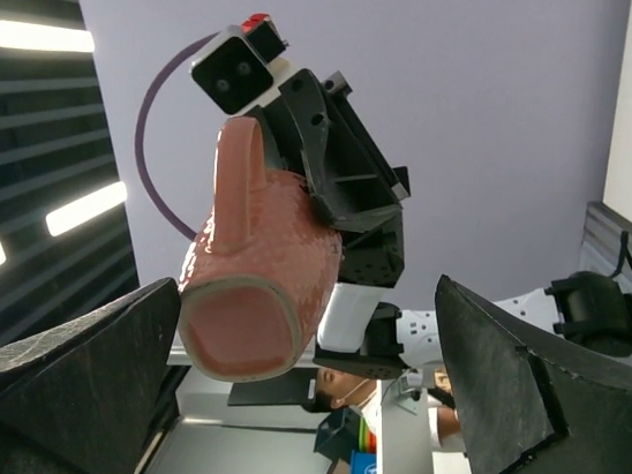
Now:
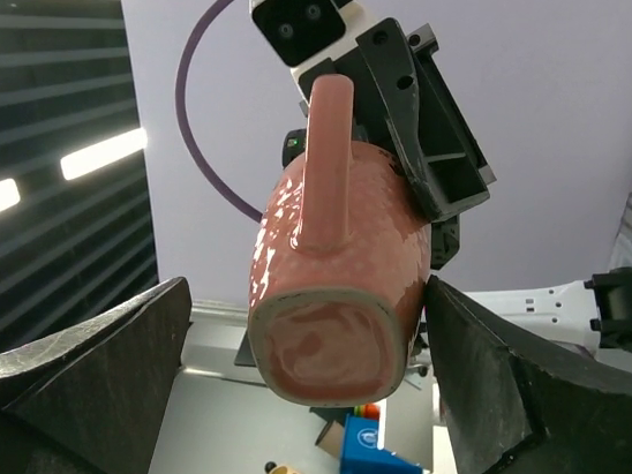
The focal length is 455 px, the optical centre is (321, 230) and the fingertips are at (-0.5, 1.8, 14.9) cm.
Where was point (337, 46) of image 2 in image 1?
[266, 95]
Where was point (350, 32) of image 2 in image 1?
[276, 83]
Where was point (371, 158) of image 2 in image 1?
[285, 182]
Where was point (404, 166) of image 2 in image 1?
[309, 185]
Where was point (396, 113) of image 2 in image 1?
[308, 145]
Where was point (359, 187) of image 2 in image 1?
[267, 203]
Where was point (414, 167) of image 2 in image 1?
[315, 185]
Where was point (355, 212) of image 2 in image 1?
[261, 222]
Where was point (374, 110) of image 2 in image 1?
[294, 144]
